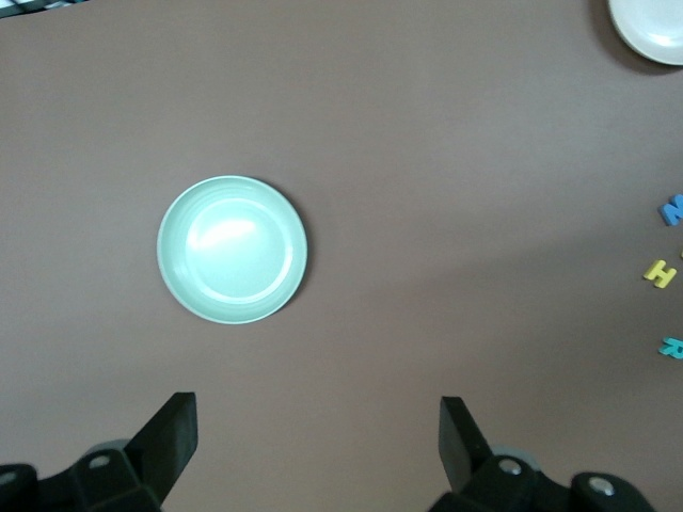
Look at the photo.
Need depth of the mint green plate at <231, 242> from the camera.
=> 57.4 centimetres
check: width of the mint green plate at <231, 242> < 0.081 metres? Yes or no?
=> No
